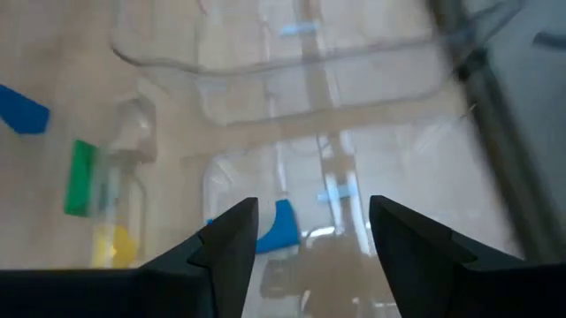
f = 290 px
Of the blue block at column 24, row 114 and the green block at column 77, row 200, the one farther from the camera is the blue block.
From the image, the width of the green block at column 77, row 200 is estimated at 1.7 centimeters.
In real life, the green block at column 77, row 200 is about 6.2 centimeters long.
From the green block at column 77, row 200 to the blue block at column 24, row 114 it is 11.9 centimeters.
